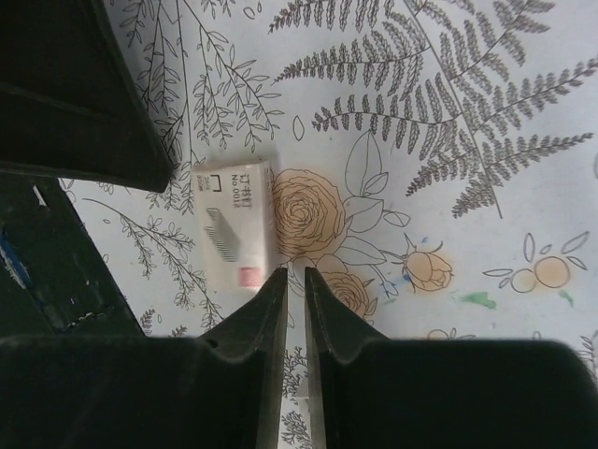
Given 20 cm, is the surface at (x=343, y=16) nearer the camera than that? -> yes
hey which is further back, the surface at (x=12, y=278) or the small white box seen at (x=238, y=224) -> Of the surface at (x=12, y=278) and the small white box seen at (x=238, y=224), the one farther from the camera is the surface at (x=12, y=278).
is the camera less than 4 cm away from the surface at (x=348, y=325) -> no
